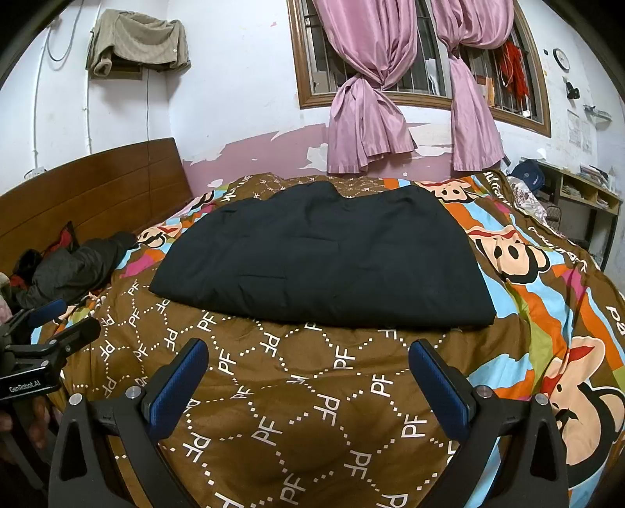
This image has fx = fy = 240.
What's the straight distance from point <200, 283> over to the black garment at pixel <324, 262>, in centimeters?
18.7 cm

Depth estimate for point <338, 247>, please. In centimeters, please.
30.7 cm

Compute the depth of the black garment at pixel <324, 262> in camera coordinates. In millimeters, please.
298 mm

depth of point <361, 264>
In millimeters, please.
290 mm

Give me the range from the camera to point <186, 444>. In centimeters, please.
16.8 cm

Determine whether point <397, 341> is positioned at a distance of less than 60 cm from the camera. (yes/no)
yes

